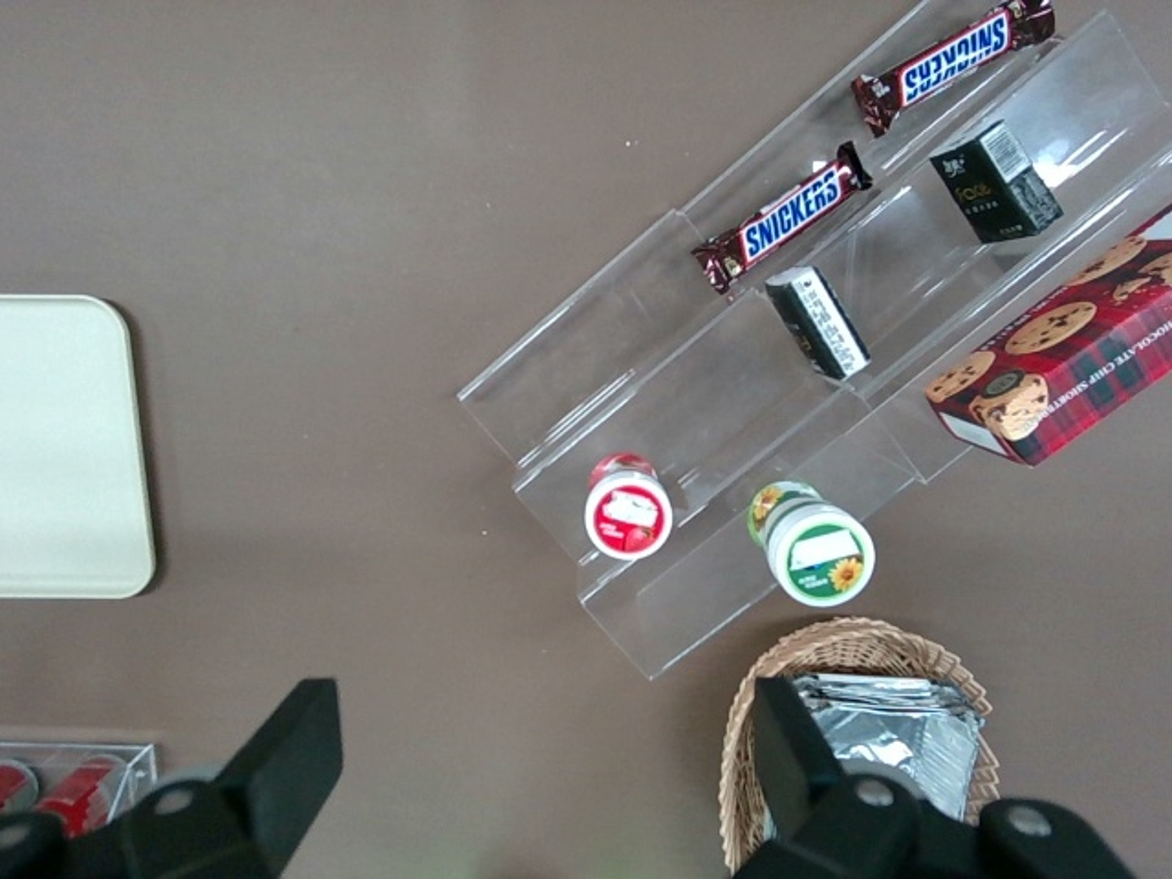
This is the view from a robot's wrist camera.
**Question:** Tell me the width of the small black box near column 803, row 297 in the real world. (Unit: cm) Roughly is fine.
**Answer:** It measures about 3 centimeters.

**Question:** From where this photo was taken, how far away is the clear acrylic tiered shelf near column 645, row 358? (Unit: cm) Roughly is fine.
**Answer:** The camera is 59 centimeters from the clear acrylic tiered shelf near column 645, row 358.

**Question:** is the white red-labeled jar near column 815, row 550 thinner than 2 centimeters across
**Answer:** Nope

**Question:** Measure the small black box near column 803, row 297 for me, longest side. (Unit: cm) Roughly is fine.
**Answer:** Approximately 7 centimeters.

